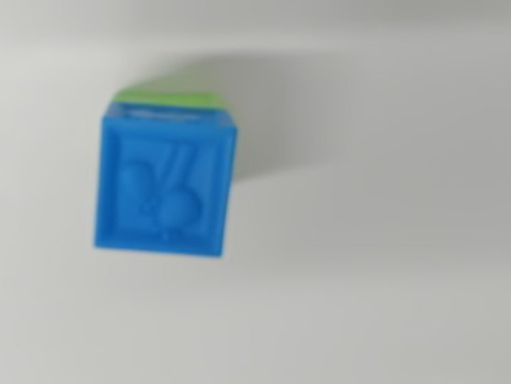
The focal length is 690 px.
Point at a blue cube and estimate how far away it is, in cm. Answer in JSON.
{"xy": [167, 143], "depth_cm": 27.3}
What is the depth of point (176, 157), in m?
0.275
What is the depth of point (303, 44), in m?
0.362
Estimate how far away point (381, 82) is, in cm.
36.7
